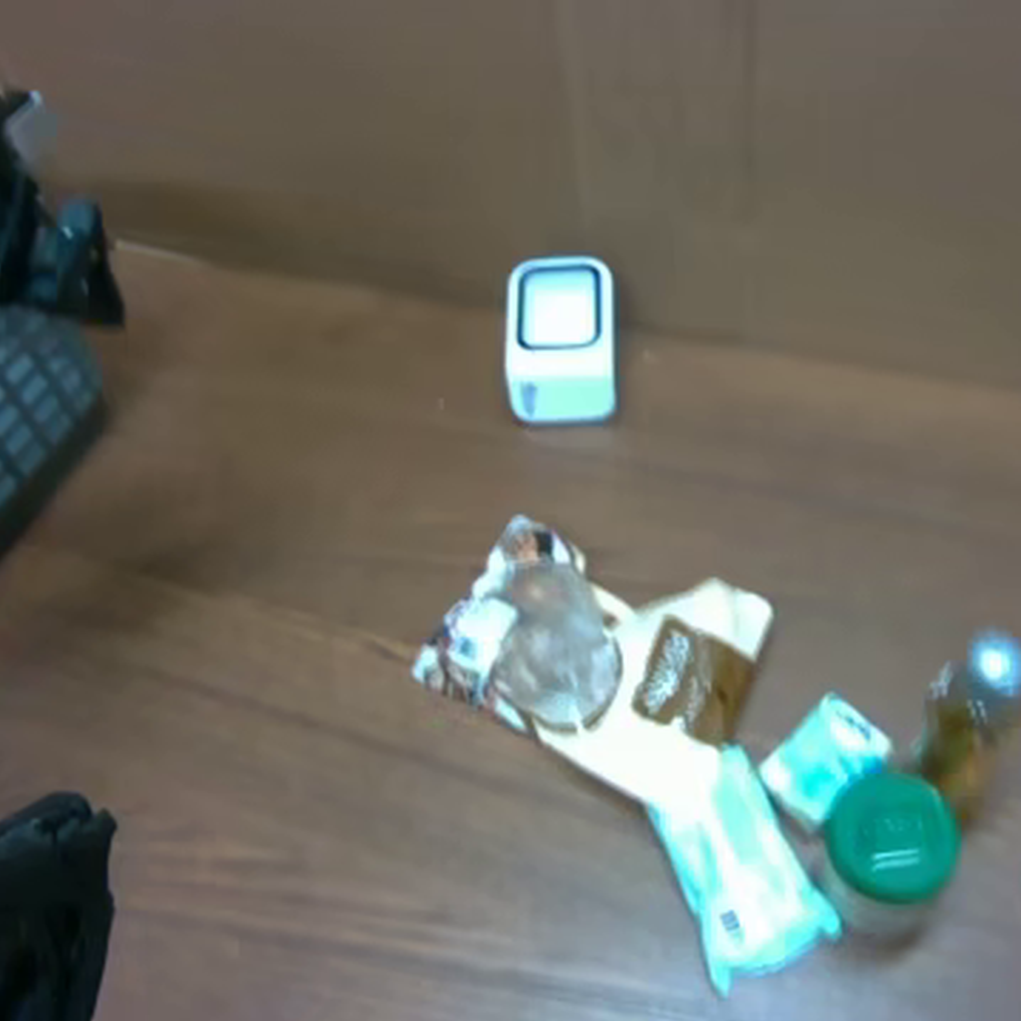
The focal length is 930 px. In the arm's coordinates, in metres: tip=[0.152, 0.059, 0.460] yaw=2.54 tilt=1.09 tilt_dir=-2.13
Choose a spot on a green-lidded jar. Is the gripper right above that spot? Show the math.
Green-lidded jar: pixel (891, 826)
Going straight down, the gripper lands: below the image
Gap right in the image ≈ 0.121 m
Gap up in the image ≈ 0.134 m
Image right, in the arm's axes = (cos(yaw), sin(yaw)) = (cos(2.54), sin(2.54)) = (-0.824, 0.566)
Image up, in the arm's axes = (-sin(yaw), cos(yaw)) = (-0.566, -0.824)
Move = gap right × image right + gap up × image up = 0.121 × (-0.824, 0.566) + 0.134 × (-0.566, -0.824) = (-0.176, -0.042) m
Goal = tip + move = (0.152, 0.059) + (-0.176, -0.042) = (-0.024, 0.017) m
Length of the move = √((-0.176)² + (-0.042)²) = 0.181 m
Lined up (within 0.02 m)? 0.181 ≥ 0.02, so no
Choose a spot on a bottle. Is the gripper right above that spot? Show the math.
Bottle: pixel (979, 701)
Going straight down, the gripper lands: below the image
Gap right in the image ≈ 0.162 m
Gap up in the image ≈ 0.177 m
Image right, in the arm's axes = (cos(yaw), sin(yaw)) = (cos(2.54), sin(2.54)) = (-0.824, 0.566)
Image up, in the arm's axes = (-sin(yaw), cos(yaw)) = (-0.566, -0.824)
Move = gap right × image right + gap up × image up = 0.162 × (-0.824, 0.566) + 0.177 × (-0.566, -0.824) = (-0.234, -0.054) m
Goal = tip + move = (0.152, 0.059) + (-0.234, -0.054) = (-0.082, 0.005) m
Length of the move = √((-0.234)² + (-0.054)²) = 0.240 m
Lined up (within 0.02 m)? 0.240 ≥ 0.02, so no
